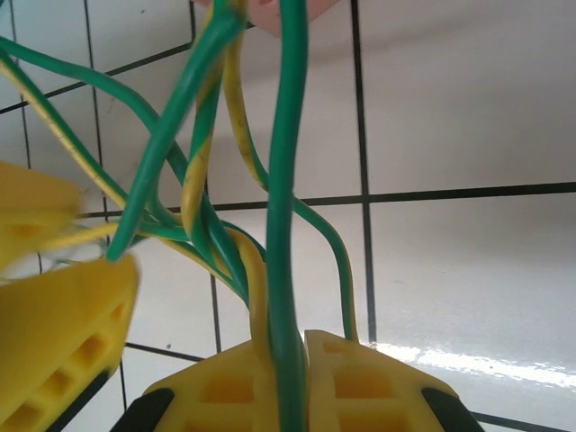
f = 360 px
Quick one: depth of the spot at pixel 429,390 (cm)? A rough figure will do. Answer in JSON. -> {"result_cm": 6}
Check whether the spot at pixel 359,336 lies at a greater depth than the spot at pixel 549,212. Answer in JSON. -> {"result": true}
camera to the spot at pixel 458,40 distance pls
In cm, please. A rough figure will do. Answer in JSON. -> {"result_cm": 15}
Find the depth of the spot at pixel 265,50. In cm, please. A rough figure will do. Answer in JSON. -> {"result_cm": 19}
What's the camera depth reading for the spot at pixel 225,175 (cm)? A rough figure will do. Answer in JSON. -> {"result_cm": 21}
How far from the camera would you say the spot at pixel 236,332 is (cm)? A rough figure will do. Answer in JSON. -> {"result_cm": 22}
